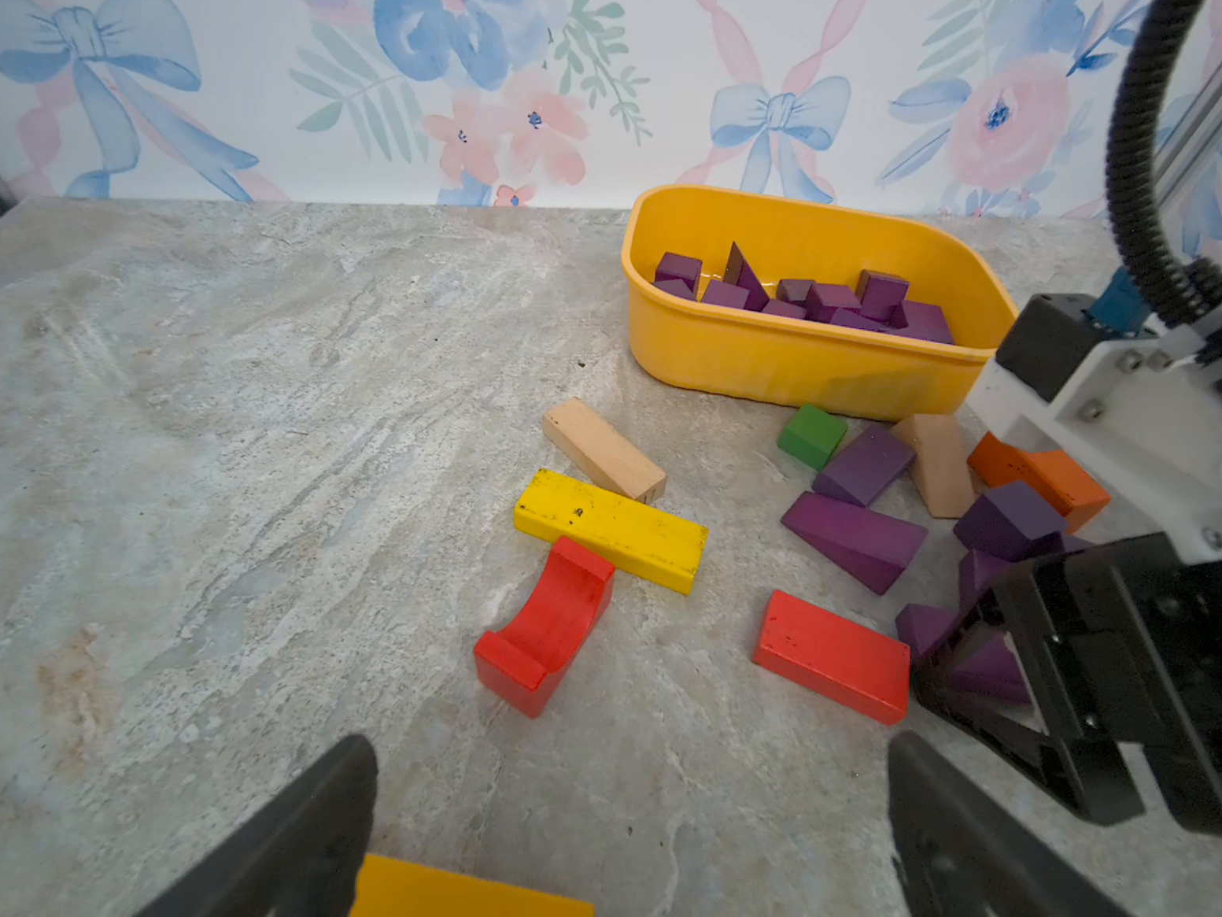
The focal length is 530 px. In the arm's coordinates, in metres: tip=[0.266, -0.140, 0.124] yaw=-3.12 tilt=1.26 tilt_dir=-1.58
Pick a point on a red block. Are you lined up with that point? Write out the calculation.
Red block: pixel (825, 652)
Going straight down, the gripper lands at: (598, 877)
Error right in the picture ≈ 0.091 m
Error up in the picture ≈ 0.069 m
Picture right, in the arm's axes = (cos(yaw), sin(yaw)) = (cos(-3.12), sin(-3.12)) = (-1.000, -0.022)
Picture up, in the arm's axes = (-sin(yaw), cos(yaw)) = (0.022, -1.000)
Move = error right × picture right + error up × picture up = 0.091 × (-1.000, -0.022) + 0.069 × (0.022, -1.000) = (-0.089, -0.071) m
Goal = tip + move = (0.266, -0.140) + (-0.089, -0.071) = (0.177, -0.211) m
Distance to move = √((-0.089)² + (-0.071)²) = 0.114 m
Lined up (within 0.02 m)? 0.114 ≥ 0.02, so no
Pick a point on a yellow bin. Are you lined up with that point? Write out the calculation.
Yellow bin: pixel (704, 348)
Going straight down, the gripper lands at: (598, 877)
Error right in the picture ≈ 0.049 m
Error up in the picture ≈ 0.228 m
Picture right, in the arm's axes = (cos(yaw), sin(yaw)) = (cos(-3.12), sin(-3.12)) = (-1.000, -0.022)
Picture up, in the arm's axes = (-sin(yaw), cos(yaw)) = (0.022, -1.000)
Move = error right × picture right + error up × picture up = 0.049 × (-1.000, -0.022) + 0.228 × (0.022, -1.000) = (-0.044, -0.229) m
Goal = tip + move = (0.266, -0.140) + (-0.044, -0.229) = (0.222, -0.369) m
Distance to move = √((-0.044)² + (-0.229)²) = 0.233 m
Lined up (within 0.02 m)? 0.233 ≥ 0.02, so no
